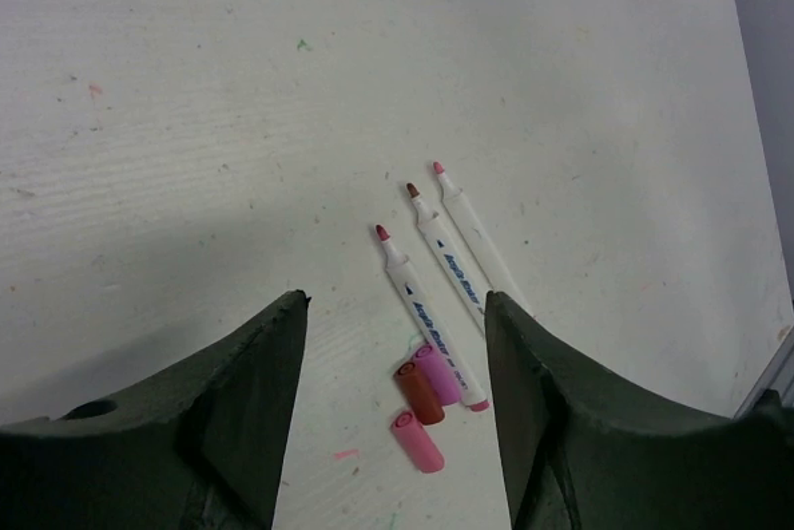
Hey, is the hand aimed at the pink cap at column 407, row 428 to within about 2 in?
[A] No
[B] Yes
A

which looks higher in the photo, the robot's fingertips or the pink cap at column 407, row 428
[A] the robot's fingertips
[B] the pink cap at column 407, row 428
A

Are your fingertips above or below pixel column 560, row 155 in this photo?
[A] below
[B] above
A

